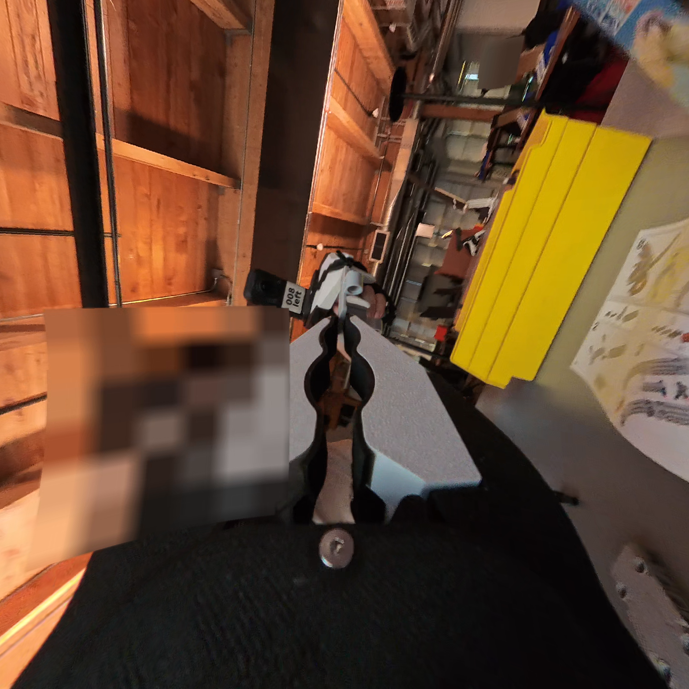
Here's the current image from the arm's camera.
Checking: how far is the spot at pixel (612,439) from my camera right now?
about 8 inches
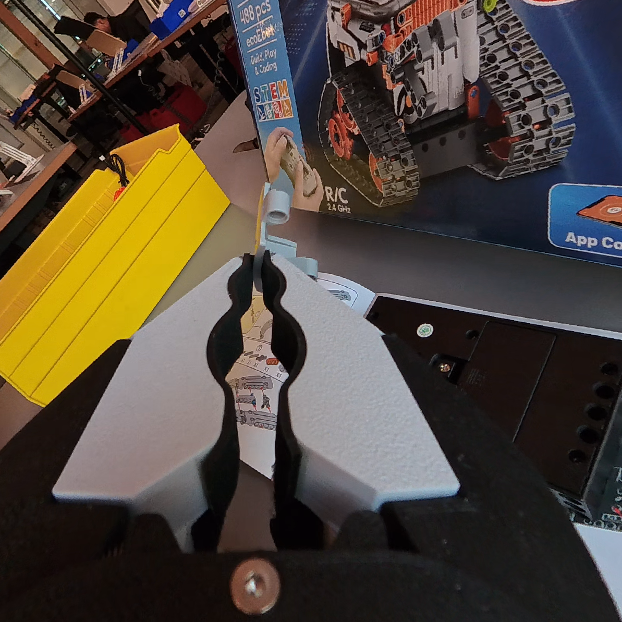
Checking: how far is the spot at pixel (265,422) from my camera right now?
about 9 inches
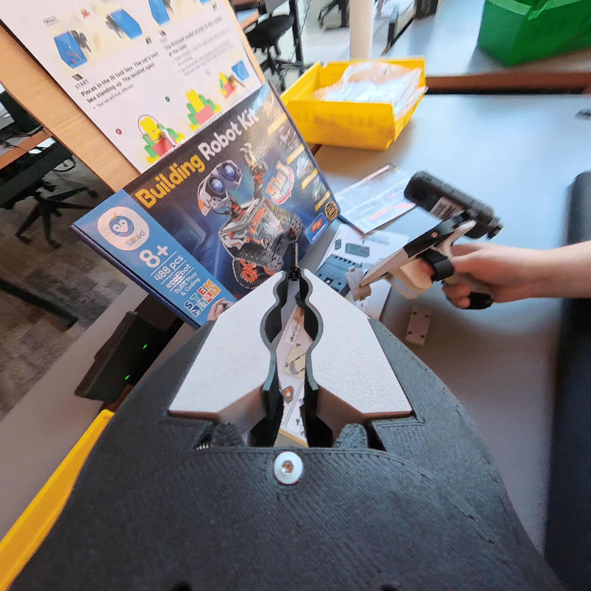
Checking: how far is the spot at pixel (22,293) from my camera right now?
about 55 inches
